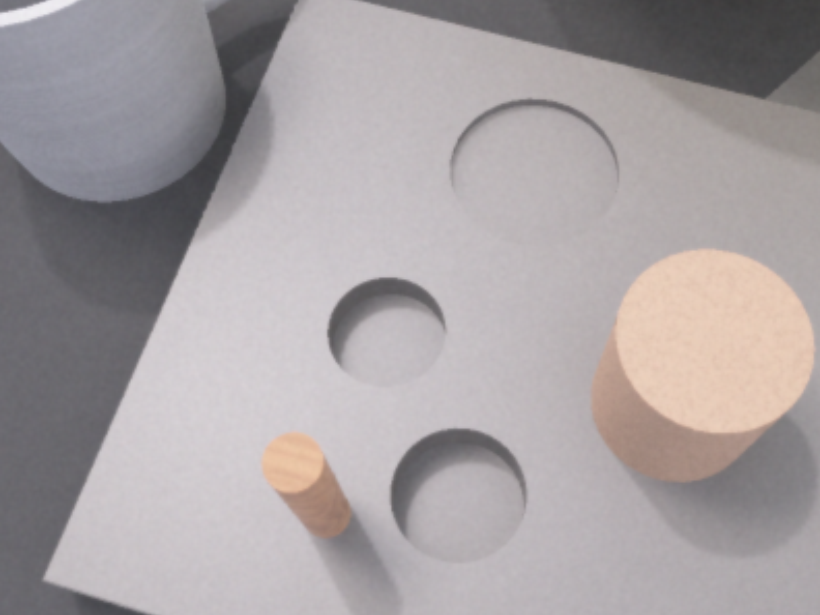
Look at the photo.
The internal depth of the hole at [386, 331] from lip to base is 1.1 centimetres.
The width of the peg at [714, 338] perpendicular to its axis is 4.3 centimetres.
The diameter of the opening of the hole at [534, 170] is 4.8 centimetres.
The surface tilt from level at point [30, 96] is 87°.
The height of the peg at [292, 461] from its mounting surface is 5.1 centimetres.
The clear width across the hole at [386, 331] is 3.1 centimetres.
